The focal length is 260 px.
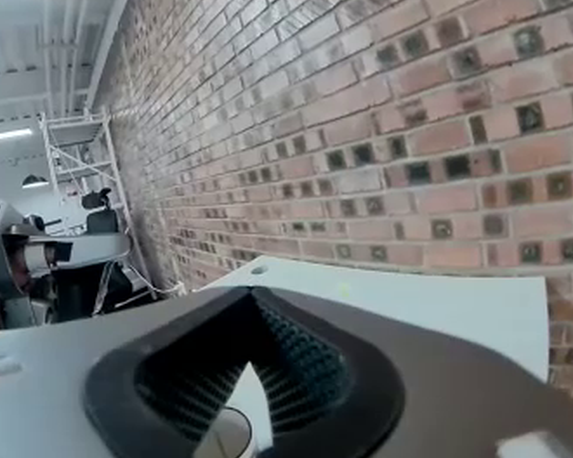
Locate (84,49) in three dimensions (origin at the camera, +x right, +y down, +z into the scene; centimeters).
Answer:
(-229.7, -192.7, 197.8)

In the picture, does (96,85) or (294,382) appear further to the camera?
(96,85)

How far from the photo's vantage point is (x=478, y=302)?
0.45 metres

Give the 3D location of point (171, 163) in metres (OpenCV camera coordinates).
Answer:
(-0.608, -0.327, 1.268)

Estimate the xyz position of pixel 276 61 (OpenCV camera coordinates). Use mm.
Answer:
(-17, -444, 608)

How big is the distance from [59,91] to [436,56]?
12.050 ft

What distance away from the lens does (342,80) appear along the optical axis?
20.51 inches

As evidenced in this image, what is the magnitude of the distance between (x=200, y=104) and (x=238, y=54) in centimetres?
30.7

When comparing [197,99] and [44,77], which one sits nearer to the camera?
[197,99]

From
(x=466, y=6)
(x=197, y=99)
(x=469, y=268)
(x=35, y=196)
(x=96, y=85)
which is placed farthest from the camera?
(x=35, y=196)

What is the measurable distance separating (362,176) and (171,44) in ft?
3.38

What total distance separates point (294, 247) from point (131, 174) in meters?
1.71

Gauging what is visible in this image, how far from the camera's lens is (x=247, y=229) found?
38.73 inches

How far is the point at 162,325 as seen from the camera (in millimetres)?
82

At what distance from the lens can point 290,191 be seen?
2.492 ft

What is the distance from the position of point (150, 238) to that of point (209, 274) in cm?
92.3

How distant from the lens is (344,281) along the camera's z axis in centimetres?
67.4

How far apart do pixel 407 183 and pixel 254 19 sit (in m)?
0.61

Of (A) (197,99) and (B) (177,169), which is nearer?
(A) (197,99)

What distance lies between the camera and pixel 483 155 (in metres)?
0.41

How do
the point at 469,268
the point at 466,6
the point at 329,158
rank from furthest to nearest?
the point at 329,158, the point at 469,268, the point at 466,6

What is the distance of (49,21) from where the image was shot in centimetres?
107.1

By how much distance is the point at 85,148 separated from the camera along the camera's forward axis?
233.3cm
